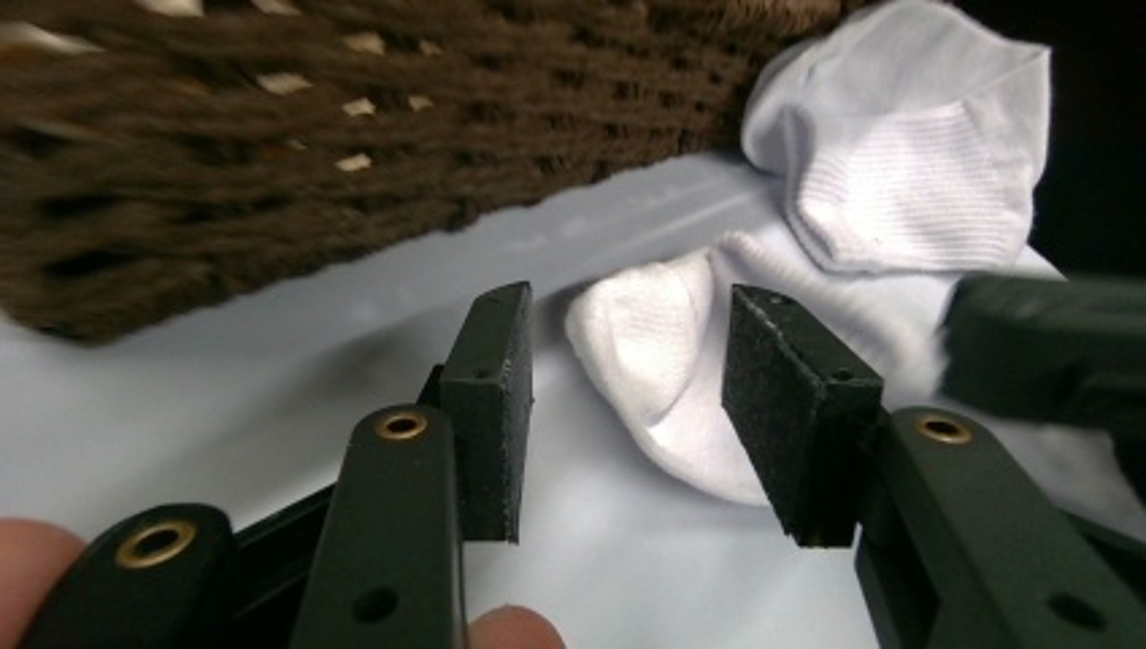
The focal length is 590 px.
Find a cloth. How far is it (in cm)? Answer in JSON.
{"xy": [895, 114], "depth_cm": 22.3}
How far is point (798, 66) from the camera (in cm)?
19.8
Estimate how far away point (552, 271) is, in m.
0.156
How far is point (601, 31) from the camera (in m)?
0.132
